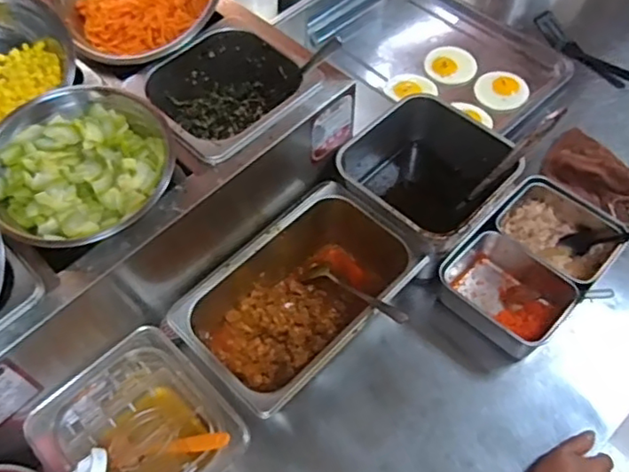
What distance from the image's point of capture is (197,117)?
710 mm

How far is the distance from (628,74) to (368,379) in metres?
0.684

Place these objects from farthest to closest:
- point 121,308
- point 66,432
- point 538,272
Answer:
point 538,272
point 121,308
point 66,432

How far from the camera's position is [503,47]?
1029 mm

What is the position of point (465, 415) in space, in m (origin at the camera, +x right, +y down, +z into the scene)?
(0.169, 0.202, 0.678)

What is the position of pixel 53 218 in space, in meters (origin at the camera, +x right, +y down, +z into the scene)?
(-0.252, -0.017, 0.582)

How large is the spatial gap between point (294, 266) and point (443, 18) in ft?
1.962

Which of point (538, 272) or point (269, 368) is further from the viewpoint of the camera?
point (538, 272)

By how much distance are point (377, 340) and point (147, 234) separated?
1.019ft

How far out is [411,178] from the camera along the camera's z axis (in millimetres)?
839

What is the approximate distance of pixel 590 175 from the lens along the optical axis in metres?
0.849

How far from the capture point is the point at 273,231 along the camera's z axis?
70.3 centimetres

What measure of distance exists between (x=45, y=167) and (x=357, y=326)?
13.88 inches

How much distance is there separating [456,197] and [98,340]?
48.4cm

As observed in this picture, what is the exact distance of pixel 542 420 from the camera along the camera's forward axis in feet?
2.194

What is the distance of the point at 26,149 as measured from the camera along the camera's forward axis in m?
0.606

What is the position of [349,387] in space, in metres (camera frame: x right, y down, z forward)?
(0.041, 0.173, 0.691)

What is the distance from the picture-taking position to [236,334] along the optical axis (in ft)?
2.300

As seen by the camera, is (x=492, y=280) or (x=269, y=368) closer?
(x=269, y=368)

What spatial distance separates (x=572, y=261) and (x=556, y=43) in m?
0.458

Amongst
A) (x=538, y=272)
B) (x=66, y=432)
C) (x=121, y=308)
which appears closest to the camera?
(x=66, y=432)

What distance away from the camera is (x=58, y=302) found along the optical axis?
0.534 metres

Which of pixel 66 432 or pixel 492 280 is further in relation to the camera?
pixel 492 280
